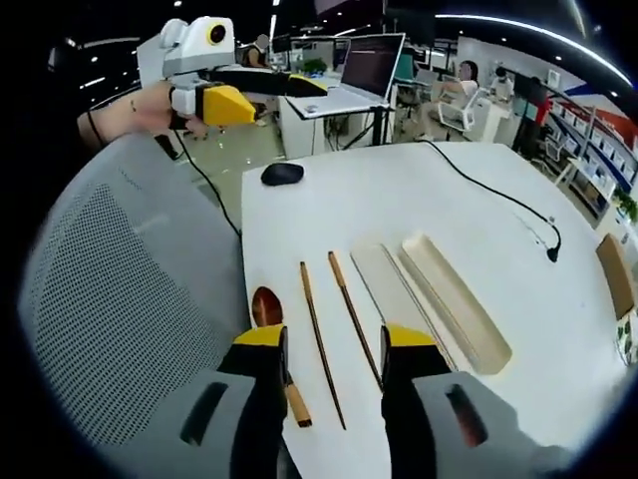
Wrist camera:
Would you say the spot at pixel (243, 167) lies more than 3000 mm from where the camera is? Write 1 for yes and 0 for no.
0
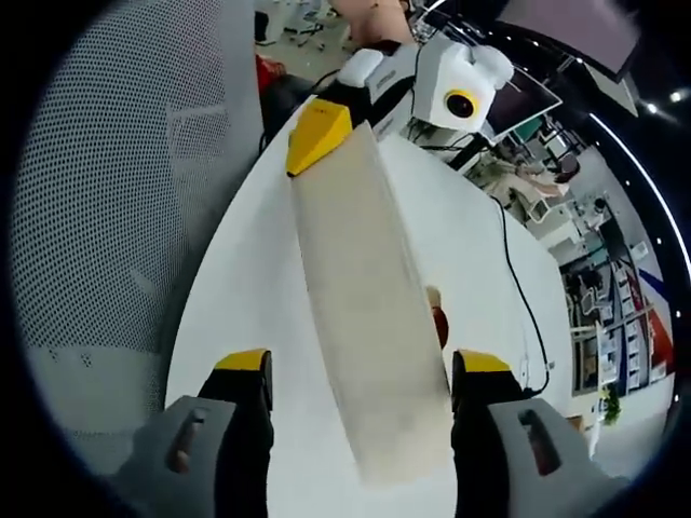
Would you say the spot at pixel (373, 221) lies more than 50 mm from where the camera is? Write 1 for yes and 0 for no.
1
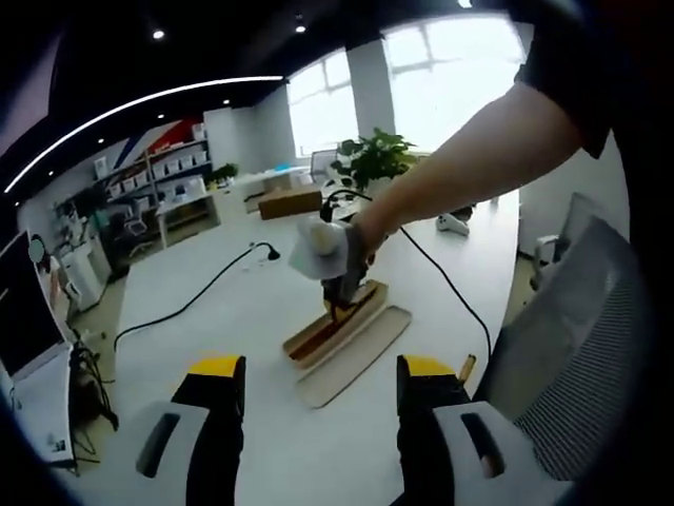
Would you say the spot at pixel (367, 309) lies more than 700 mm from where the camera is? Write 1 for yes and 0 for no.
0
